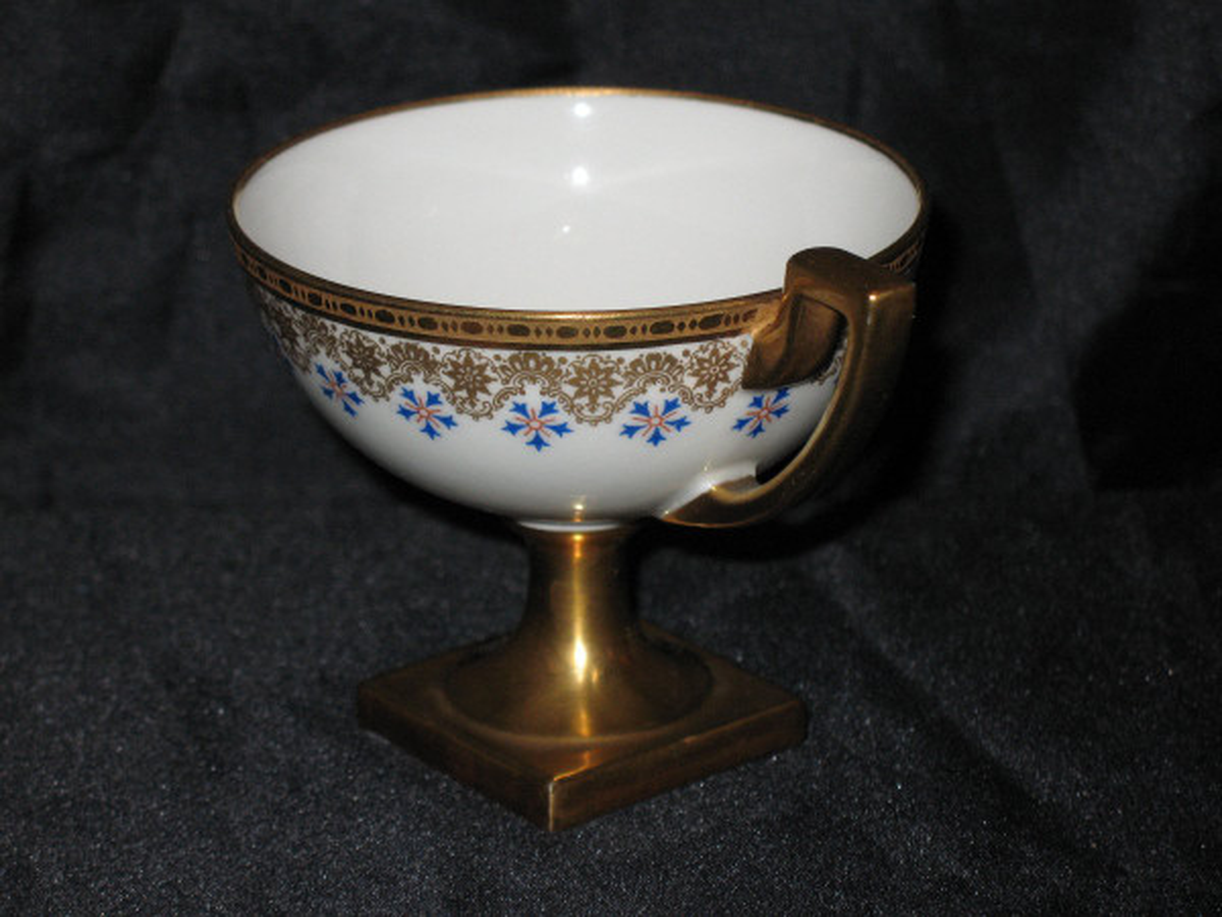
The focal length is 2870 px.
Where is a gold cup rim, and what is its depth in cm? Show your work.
Position in the image: (544, 318)
Endpoints: (251, 276), (923, 233)
Apparent span = √((923 - 251)² + (276 - 233)²) = 673 px
True span ≈ 7.5 cm
Distance from the camera = focal length · true span / apparent span = 2870 · 7.5 / 673 = 32.0 cm
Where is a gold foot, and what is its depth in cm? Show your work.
Position in the image: (579, 697)
Endpoints: (359, 693), (799, 702)
Apparent span = √((799 - 359)² + (702 - 693)²) = 440 px
True span ≈ 5.7 cm
Distance from the camera = focal length · true span / apparent span = 2870 · 5.7 / 440 = 37.2 cm
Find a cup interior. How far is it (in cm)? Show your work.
Position in the image: (571, 202)
Endpoints: (235, 208), (919, 196)
Apparent span = √((919 - 235)² + (208 - 196)²) = 684 px
True span ≈ 9.2 cm
Distance from the camera = focal length · true span / apparent span = 2870 · 9.2 / 684 = 38.6 cm
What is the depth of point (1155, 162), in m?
0.430
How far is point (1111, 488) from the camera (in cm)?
45.0
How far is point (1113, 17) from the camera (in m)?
0.423
